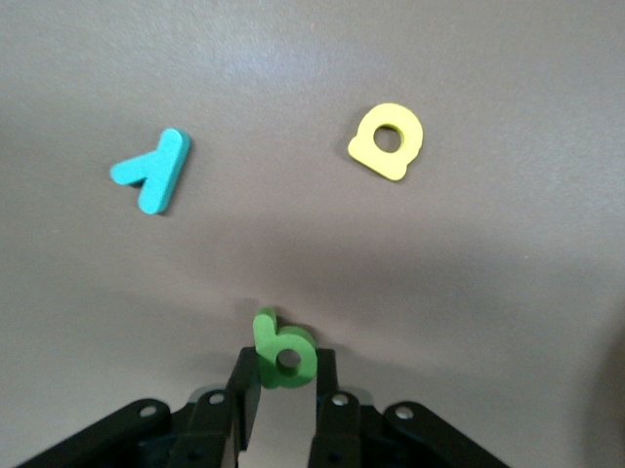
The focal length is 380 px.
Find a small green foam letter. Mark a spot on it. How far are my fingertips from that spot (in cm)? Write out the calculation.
Where the fingertips would meet: pixel (290, 372), depth ≈ 16.4 cm
Small green foam letter: pixel (282, 347), depth ≈ 15.1 cm
Forward = object depth - fingertip depth = 15.1 - 16.4 = -1.3 cm
Right of the fingertips ≈ -0.2 cm
Down from the fingertips ≈ -1.5 cm
Straight-line distance = √(forward² + right² + down²) = √((-1.3)² + (-0.2)² + (-1.5)²) = 2.0 cm
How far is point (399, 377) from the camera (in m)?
0.170
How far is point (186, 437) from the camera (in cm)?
9.5
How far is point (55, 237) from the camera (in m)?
0.161
